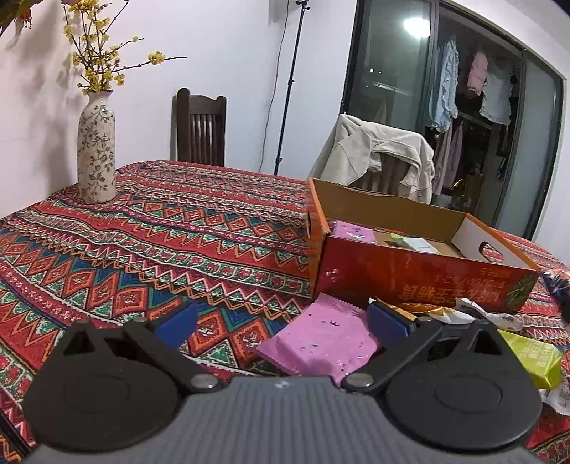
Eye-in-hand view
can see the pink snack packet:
Yep
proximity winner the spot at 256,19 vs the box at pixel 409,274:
The box at pixel 409,274
